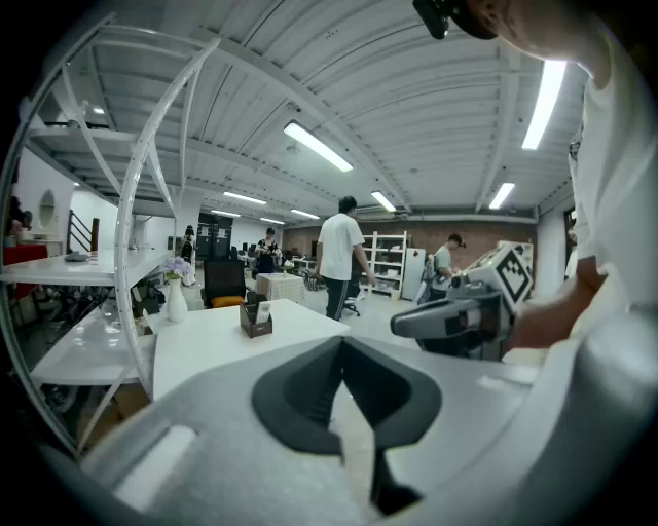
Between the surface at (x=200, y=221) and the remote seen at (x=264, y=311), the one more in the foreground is the remote seen at (x=264, y=311).
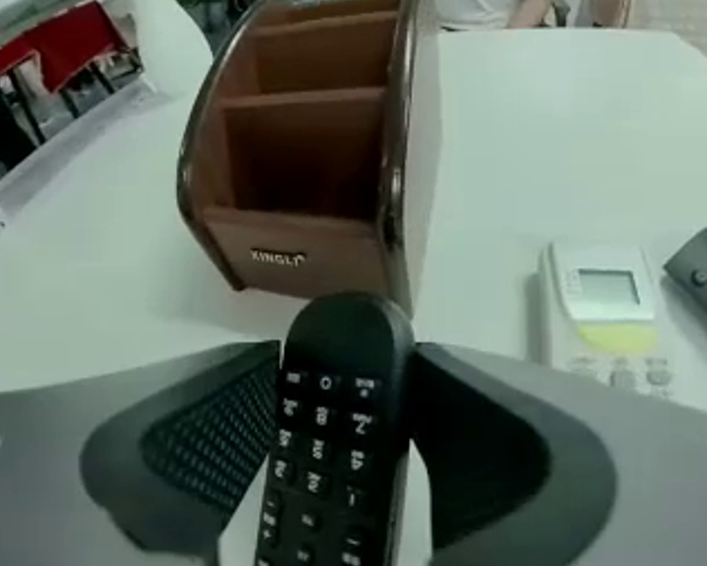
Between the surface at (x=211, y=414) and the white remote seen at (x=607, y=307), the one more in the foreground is the surface at (x=211, y=414).
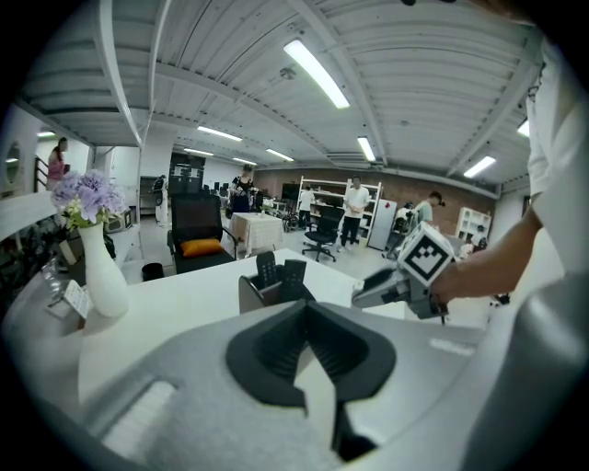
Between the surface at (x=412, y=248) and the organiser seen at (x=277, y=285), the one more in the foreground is the surface at (x=412, y=248).
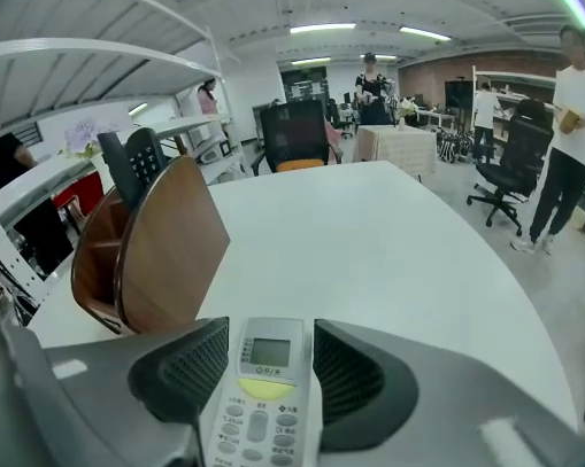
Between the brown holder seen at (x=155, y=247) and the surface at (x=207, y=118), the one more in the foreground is the brown holder seen at (x=155, y=247).
